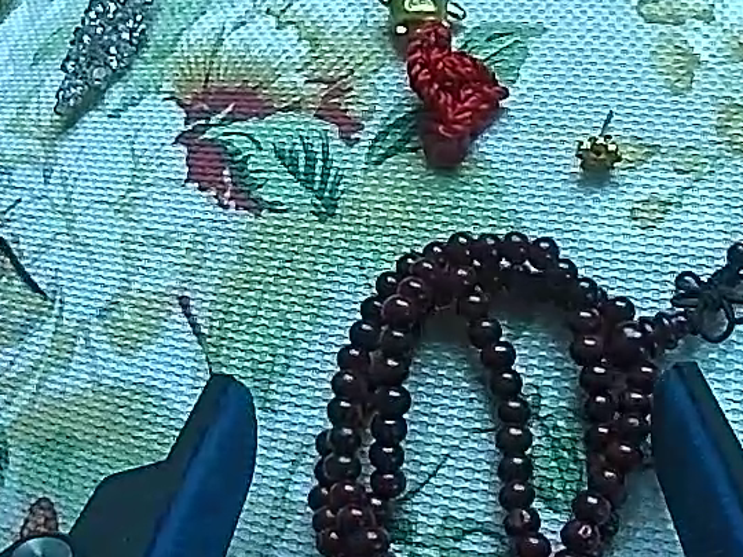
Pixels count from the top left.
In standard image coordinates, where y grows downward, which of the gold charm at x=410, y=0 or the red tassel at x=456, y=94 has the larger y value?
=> the red tassel
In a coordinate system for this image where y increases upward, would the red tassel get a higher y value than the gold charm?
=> no
